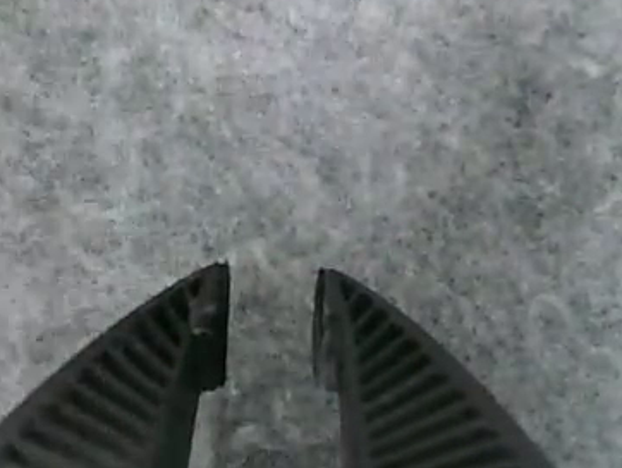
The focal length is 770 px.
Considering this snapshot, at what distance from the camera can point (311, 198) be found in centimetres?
13.9

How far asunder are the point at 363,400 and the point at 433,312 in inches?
1.66

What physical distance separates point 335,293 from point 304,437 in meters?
0.030

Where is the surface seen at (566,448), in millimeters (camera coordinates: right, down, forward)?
(46, 38, 142)

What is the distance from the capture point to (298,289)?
13.9 centimetres

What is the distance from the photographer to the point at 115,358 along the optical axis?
0.340ft

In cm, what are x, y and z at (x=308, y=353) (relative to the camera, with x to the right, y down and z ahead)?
(0.0, 2.1, 13.9)

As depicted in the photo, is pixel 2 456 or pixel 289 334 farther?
pixel 289 334

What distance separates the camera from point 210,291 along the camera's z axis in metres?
0.117

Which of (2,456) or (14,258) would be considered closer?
(2,456)

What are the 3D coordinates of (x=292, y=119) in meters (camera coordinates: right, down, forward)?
(-0.003, -0.021, 0.139)

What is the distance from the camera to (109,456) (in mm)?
88

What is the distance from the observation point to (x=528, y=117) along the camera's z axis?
0.142 metres

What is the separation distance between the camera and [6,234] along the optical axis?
13.5 centimetres

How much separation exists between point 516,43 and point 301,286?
0.060m

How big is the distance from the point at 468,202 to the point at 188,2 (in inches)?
2.47

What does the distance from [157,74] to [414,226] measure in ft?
0.177

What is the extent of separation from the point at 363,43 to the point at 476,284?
4.8 centimetres

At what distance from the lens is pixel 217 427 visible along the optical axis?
0.137 m

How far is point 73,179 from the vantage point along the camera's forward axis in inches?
5.36
